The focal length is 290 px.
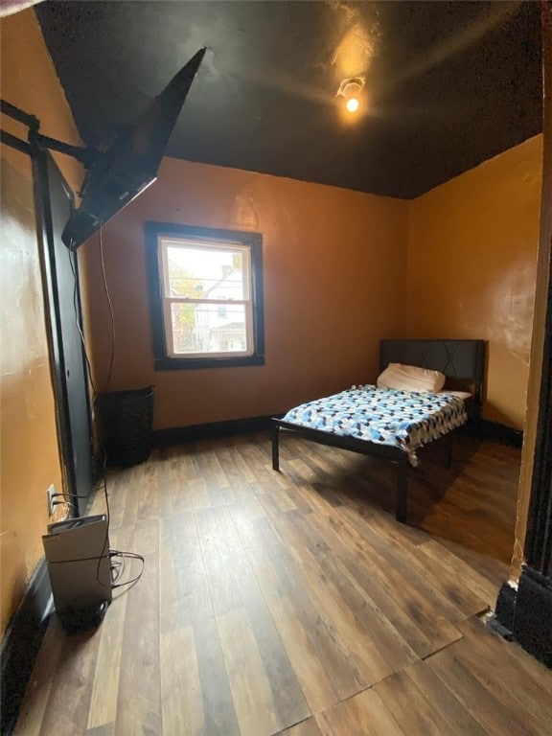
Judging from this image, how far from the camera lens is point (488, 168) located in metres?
2.85

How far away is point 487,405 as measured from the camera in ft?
9.69

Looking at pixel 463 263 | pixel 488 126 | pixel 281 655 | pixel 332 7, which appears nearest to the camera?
pixel 281 655

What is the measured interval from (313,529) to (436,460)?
1476 mm

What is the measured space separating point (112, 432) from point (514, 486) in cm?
315

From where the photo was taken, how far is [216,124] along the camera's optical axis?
2291 mm

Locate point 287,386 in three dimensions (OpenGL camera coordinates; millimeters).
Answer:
(144, -224, -3428)

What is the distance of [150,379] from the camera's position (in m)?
2.88

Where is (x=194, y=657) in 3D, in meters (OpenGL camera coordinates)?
(-0.29, -1.02, -1.00)

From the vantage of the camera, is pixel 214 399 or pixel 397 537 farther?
pixel 214 399

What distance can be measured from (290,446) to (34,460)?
2.06 m

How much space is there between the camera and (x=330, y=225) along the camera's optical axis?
3.43 metres

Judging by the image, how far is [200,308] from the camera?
9.96 ft

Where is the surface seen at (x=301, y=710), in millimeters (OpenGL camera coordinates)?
(76, -1028, -856)

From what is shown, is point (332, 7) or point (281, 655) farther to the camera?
point (332, 7)

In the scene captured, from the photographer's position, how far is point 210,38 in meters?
1.61

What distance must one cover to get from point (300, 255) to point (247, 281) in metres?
0.71

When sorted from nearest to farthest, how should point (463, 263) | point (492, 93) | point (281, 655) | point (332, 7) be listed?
point (281, 655)
point (332, 7)
point (492, 93)
point (463, 263)

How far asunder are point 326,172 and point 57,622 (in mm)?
3937

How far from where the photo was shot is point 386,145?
2582mm

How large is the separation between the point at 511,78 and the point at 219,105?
1.98 meters

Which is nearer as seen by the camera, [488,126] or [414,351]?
[488,126]

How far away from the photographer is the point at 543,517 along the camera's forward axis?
98 cm
